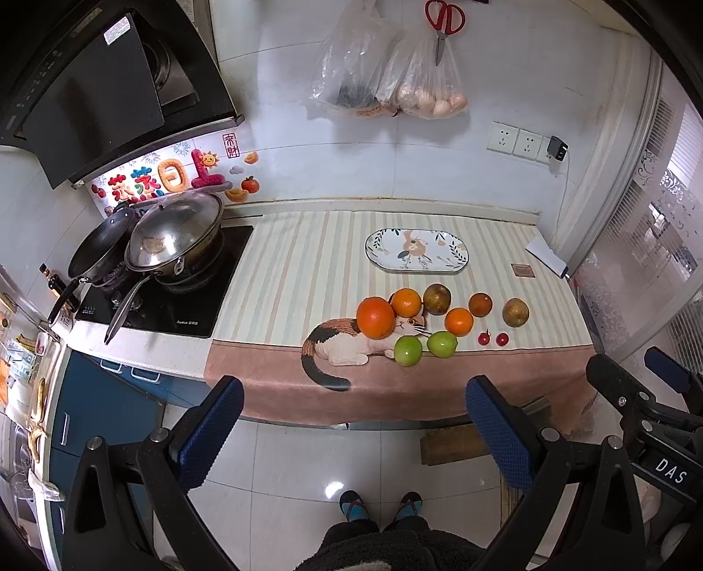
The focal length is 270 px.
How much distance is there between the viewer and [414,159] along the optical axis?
68.6 cm

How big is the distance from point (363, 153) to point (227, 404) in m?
0.742

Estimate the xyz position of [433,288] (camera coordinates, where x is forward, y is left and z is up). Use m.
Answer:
(0.577, -0.176, 0.021)

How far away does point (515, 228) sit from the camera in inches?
31.29

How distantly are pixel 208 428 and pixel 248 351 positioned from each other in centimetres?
50.7

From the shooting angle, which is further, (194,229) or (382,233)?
(382,233)

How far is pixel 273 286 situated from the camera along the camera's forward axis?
661 mm

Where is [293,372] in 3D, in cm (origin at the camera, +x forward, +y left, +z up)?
(52.6, 12.0, -15.2)

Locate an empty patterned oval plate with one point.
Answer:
(416,251)

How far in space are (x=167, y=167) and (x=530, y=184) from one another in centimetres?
121.4

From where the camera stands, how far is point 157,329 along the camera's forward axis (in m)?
0.582

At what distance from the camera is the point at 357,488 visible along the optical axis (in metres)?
0.989

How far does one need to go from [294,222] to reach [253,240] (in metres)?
0.139

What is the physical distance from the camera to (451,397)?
51.4cm

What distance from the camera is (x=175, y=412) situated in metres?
1.170

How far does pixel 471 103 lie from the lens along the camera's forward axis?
0.519 meters

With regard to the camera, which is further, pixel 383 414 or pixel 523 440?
pixel 383 414
